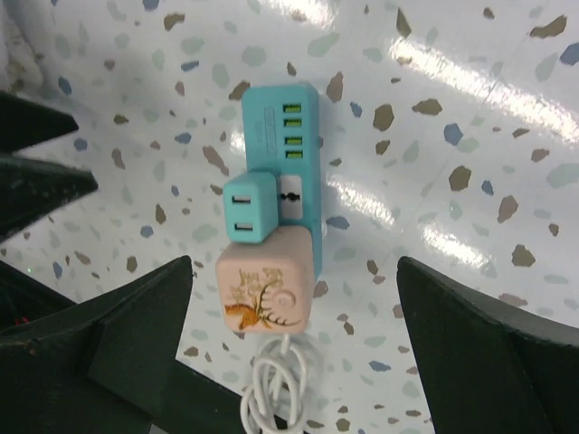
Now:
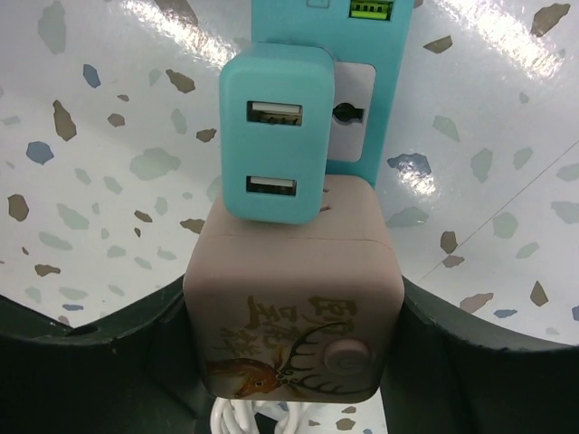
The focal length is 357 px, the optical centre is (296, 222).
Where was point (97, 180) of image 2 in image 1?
[174, 244]
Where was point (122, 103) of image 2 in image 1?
[189, 202]
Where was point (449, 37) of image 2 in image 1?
[339, 158]
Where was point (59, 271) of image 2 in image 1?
hidden
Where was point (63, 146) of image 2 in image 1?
[159, 226]
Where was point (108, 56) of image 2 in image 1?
[183, 181]
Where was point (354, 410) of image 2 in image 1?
[346, 408]
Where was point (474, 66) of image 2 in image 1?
[355, 170]
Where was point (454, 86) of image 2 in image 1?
[348, 180]
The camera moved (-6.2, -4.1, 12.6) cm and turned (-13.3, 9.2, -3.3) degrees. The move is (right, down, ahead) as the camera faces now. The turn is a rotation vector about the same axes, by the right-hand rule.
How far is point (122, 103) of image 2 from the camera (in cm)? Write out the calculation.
In image 1: (189, 202)
Lens distortion: small
Without the rotation = (189, 202) rotated by (13.3, -9.2, 3.3) degrees = (120, 103)
Parallax in x = 120 - 122 = -2 px, too small to triangulate
Depth ≈ 16.3 cm
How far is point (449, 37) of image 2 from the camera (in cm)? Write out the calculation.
In image 1: (339, 158)
Lens distortion: small
Without the rotation = (339, 158) rotated by (13.3, -9.2, 3.3) degrees = (289, 69)
Parallax in x = 289 - 449 = -160 px
Pixels from centre = 289 - 296 = -7 px
Depth = (focal length × move right - pixels from centre × move ahead) / parallax = (357 × (-6.2) - (-7) × 12.6) / (-160) = (-2213.4 - (-88.2)) / (-160) = -2125.2 / (-160) = 13.3 cm
